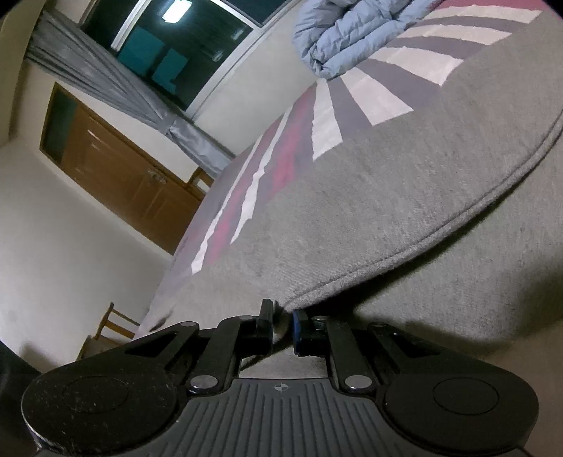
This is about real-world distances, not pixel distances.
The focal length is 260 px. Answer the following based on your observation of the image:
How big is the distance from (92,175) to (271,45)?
188.7cm

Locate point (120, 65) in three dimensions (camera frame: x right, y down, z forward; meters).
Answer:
(-1.121, -1.240, 1.246)

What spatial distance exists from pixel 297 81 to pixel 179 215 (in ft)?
4.66

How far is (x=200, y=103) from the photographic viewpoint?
1.56m

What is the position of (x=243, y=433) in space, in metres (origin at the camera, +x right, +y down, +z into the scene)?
(-0.008, 0.037, 0.041)

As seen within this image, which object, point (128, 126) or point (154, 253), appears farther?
point (154, 253)

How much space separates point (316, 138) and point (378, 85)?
0.474 ft

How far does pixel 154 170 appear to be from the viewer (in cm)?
184.4

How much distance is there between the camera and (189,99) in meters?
1.57

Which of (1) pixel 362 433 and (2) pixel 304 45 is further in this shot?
(2) pixel 304 45

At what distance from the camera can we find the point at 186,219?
214.0 cm

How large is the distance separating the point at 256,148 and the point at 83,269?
6.136 ft

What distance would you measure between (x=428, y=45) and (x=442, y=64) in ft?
0.39

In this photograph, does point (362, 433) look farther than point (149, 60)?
No

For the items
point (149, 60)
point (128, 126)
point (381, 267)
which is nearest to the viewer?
point (381, 267)

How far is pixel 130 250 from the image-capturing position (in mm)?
2208

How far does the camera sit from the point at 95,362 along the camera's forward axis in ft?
0.18

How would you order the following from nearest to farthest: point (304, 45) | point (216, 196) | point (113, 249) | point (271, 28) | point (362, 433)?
1. point (362, 433)
2. point (304, 45)
3. point (216, 196)
4. point (271, 28)
5. point (113, 249)

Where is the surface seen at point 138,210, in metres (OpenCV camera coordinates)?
(-1.305, -0.305, 2.123)

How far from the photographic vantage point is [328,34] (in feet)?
1.83

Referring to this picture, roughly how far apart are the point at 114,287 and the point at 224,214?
1862 millimetres

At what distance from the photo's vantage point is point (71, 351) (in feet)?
4.45

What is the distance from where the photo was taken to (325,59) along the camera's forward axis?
61.1 cm
